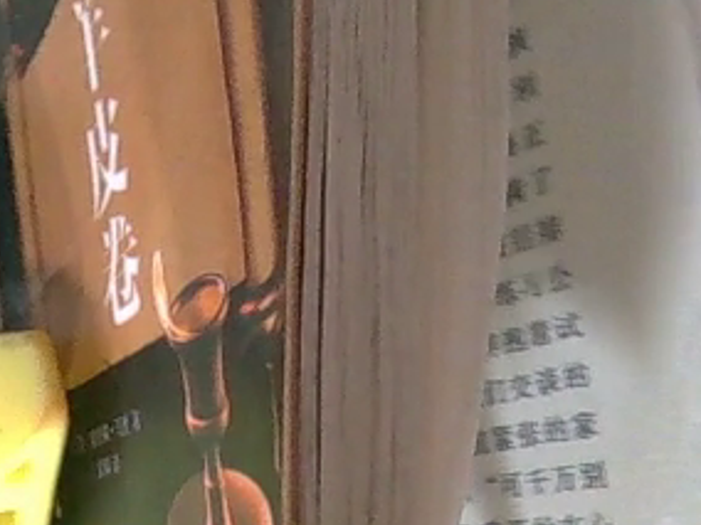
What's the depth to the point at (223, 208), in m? 0.118
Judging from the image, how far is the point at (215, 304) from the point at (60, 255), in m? 0.066
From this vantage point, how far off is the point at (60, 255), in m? 0.174
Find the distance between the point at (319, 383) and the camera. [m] 0.072
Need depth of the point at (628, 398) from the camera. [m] 0.129
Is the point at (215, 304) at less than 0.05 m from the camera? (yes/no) no
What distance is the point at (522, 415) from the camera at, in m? 0.136
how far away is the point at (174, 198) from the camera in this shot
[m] 0.131
